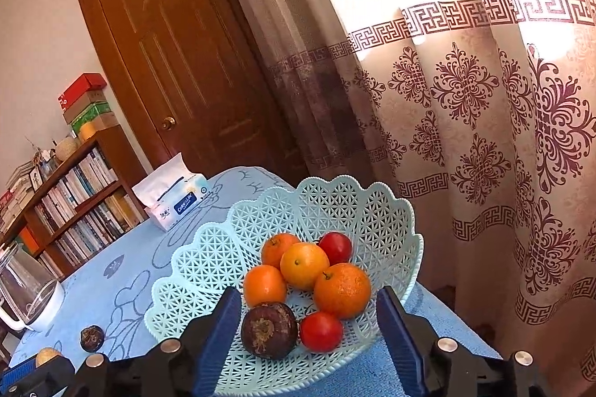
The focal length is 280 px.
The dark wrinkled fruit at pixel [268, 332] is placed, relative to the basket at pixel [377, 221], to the left in this shot.
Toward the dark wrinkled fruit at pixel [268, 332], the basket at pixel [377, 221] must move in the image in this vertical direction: down.
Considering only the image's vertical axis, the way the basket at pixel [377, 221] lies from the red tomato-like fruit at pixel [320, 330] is up.
